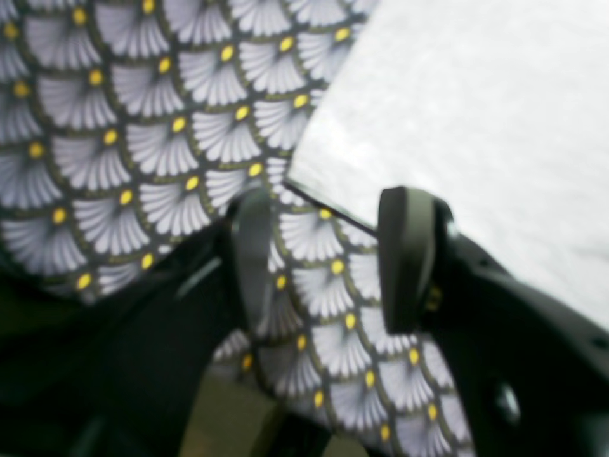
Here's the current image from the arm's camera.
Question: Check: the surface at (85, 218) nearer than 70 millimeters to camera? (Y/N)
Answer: N

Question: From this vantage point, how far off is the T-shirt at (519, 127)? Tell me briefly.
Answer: Estimated at 174 millimeters.

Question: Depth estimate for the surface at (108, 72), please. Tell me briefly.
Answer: 159 millimeters from the camera.

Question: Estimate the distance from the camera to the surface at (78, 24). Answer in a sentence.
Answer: Its depth is about 160 millimeters.

